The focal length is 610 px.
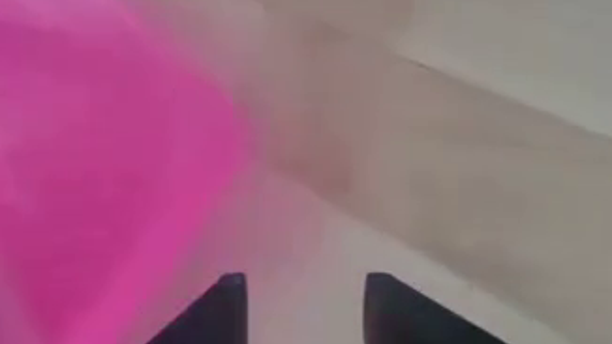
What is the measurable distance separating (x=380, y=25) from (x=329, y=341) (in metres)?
0.10

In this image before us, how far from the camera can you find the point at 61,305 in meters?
0.21

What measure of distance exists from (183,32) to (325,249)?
10.3cm

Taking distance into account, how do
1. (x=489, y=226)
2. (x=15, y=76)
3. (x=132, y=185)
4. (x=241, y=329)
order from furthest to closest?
(x=15, y=76) > (x=132, y=185) > (x=489, y=226) > (x=241, y=329)

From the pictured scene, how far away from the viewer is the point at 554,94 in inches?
6.56

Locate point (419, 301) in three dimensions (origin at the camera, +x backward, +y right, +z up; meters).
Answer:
(-0.091, 0.017, -0.019)

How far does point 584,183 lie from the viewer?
0.16 meters

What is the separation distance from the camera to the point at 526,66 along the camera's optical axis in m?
0.17

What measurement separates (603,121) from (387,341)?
0.10 meters

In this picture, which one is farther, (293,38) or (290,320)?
(293,38)

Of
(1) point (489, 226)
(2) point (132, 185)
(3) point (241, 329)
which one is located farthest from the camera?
(2) point (132, 185)

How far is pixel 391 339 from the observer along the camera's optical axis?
0.10m

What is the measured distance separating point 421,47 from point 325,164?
0.147 feet

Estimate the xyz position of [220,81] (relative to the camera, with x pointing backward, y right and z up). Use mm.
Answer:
(-217, -30, 32)

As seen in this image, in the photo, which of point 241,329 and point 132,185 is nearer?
point 241,329

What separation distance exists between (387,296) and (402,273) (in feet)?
0.23

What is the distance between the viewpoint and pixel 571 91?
0.17 meters

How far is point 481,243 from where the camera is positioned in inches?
6.47

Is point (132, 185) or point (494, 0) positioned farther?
point (132, 185)

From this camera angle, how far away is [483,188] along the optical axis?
0.17m

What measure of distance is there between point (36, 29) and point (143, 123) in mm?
77

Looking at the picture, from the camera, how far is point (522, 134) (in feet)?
0.55

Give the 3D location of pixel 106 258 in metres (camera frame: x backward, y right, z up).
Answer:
(-0.212, -0.071, -0.031)
